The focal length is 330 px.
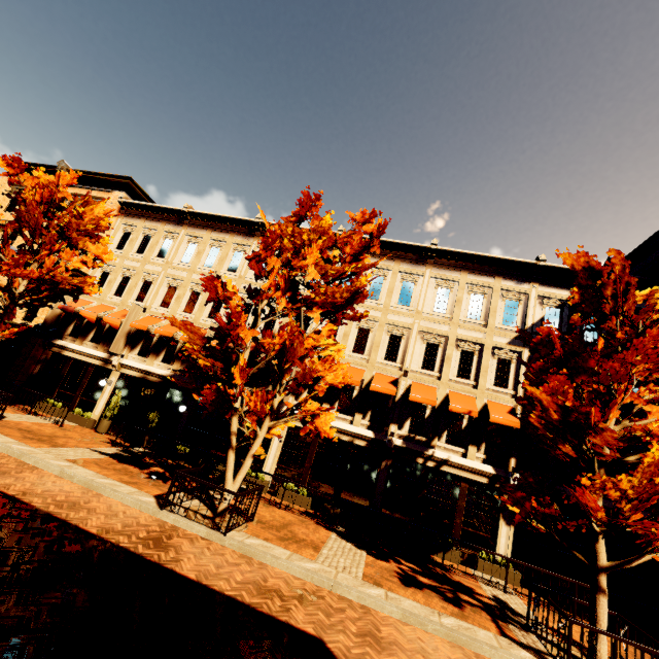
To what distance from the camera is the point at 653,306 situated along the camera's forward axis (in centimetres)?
911

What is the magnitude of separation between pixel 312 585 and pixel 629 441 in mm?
9104

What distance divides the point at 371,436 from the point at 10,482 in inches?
461

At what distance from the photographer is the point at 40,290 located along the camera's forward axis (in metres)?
13.3

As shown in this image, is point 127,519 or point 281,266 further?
point 281,266

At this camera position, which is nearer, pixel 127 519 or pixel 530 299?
pixel 127 519

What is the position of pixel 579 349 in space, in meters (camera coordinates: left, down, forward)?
(-7.64, 0.61, 10.08)

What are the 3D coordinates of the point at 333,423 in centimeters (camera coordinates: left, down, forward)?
(-16, 430, 1505)

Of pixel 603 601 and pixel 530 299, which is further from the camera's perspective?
pixel 530 299

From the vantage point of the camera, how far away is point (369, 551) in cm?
1080

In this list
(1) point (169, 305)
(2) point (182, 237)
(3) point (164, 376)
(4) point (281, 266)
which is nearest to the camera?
(4) point (281, 266)

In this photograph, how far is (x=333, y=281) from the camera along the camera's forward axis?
11906 mm

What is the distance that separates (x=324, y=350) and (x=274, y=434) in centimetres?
333

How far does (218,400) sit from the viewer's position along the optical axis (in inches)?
390

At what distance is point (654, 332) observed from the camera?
690 centimetres

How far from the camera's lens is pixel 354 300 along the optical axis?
36.2 feet

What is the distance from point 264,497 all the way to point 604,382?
11.7 metres

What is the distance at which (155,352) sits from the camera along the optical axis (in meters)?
18.0

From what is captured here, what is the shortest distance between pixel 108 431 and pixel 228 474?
1104 centimetres

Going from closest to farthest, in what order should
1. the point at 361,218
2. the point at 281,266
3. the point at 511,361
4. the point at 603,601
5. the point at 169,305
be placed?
the point at 603,601
the point at 361,218
the point at 281,266
the point at 511,361
the point at 169,305

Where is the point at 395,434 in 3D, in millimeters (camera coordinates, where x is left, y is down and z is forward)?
(-2957, 4654, 14672)

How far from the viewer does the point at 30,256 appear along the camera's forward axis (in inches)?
588

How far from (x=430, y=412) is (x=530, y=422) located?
600cm
